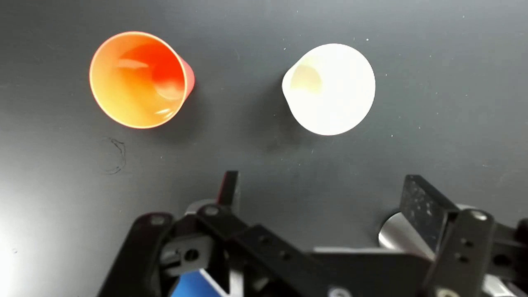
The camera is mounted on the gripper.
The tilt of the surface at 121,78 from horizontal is 88 degrees.
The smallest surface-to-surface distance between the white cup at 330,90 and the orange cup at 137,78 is 12 cm.
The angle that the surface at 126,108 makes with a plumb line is 3 degrees.
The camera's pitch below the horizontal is 76 degrees.
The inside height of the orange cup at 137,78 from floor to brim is 14 cm.
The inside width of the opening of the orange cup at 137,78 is 8 cm.
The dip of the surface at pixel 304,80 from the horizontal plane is 2 degrees.
